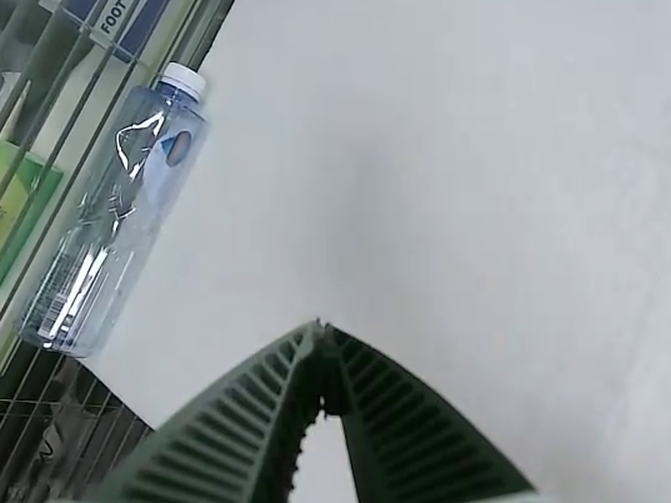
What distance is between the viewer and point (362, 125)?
378mm

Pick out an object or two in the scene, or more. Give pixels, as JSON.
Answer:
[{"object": "clear water bottle", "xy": [111, 235]}]

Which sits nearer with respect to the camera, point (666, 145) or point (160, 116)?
point (666, 145)

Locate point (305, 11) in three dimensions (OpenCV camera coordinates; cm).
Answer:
(-2.4, -18.9, 44.1)

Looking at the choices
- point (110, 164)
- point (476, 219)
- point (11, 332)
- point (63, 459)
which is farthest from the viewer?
point (63, 459)

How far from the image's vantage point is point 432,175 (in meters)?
0.338

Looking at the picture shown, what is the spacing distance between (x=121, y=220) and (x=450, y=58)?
268mm

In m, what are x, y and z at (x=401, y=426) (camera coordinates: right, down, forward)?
(0.012, 0.031, 0.099)

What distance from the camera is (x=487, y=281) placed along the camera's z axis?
0.302m

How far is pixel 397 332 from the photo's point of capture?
321 mm

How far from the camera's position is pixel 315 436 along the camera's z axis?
0.331 metres

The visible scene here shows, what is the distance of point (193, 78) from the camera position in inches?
17.02

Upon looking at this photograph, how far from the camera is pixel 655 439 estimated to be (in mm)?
243

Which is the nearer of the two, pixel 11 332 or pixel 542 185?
pixel 542 185

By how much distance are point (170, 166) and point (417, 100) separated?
210mm

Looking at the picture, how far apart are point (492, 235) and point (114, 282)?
0.289 meters

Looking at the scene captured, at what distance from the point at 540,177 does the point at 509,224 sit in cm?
3.0

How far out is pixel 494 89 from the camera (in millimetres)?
332
